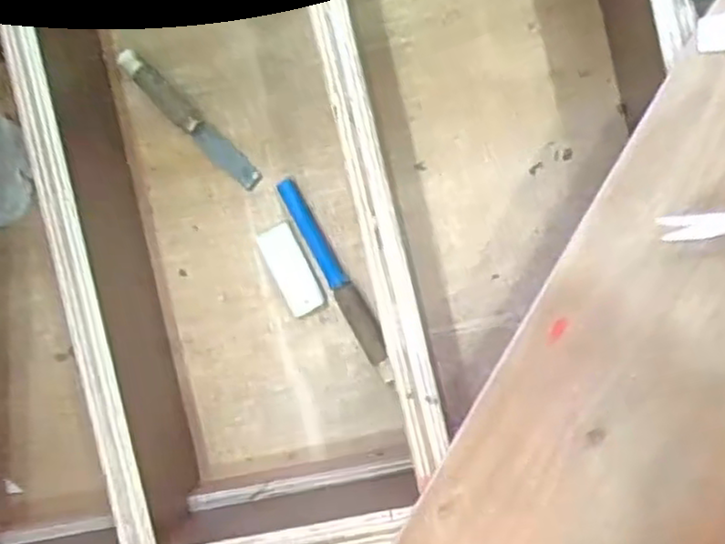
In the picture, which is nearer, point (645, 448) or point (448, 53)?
point (645, 448)

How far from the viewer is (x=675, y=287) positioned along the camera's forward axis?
60.6cm

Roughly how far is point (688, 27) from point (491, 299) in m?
0.329

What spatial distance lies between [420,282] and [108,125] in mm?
381

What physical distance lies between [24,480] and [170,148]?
0.431 metres

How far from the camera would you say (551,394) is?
0.620m

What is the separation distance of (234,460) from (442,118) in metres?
0.453

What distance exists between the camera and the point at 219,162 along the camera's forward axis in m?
0.779

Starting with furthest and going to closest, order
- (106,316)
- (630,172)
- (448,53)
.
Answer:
(448,53), (106,316), (630,172)

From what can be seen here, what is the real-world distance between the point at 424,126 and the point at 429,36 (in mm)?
96

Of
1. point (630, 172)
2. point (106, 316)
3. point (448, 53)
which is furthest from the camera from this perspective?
point (448, 53)

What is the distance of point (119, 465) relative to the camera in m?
0.666

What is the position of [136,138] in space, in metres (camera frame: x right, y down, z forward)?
(-0.251, -0.148, 0.773)

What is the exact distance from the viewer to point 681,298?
1.986ft

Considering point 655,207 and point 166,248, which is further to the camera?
point 166,248

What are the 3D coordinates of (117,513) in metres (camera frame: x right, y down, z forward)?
(-0.238, 0.234, 0.676)

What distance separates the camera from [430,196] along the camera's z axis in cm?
77.5

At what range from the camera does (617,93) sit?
0.745 metres

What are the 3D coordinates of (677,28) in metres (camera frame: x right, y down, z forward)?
(0.272, -0.210, 0.605)

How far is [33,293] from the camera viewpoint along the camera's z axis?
0.800 meters

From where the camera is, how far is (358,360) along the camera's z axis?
2.644 feet

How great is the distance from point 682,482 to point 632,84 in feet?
1.326

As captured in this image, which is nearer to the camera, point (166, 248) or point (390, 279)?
point (390, 279)
